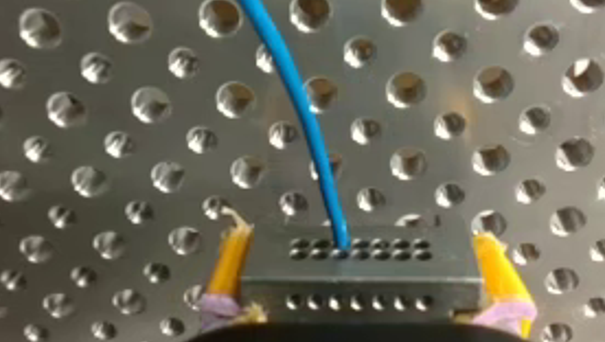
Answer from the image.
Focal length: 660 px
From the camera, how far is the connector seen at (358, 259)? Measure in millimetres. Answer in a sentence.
Its depth is about 108 mm.
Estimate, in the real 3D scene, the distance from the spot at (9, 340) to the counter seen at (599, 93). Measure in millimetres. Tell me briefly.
About 177 mm apart.
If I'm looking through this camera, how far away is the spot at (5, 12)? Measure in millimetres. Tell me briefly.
Roughly 149 mm.
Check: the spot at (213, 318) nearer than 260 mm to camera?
yes
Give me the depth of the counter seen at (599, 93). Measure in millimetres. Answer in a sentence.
That's 148 mm.
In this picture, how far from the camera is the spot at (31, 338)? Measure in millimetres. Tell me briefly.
203 mm from the camera.
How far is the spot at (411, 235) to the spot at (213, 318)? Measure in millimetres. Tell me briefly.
About 36 mm apart.
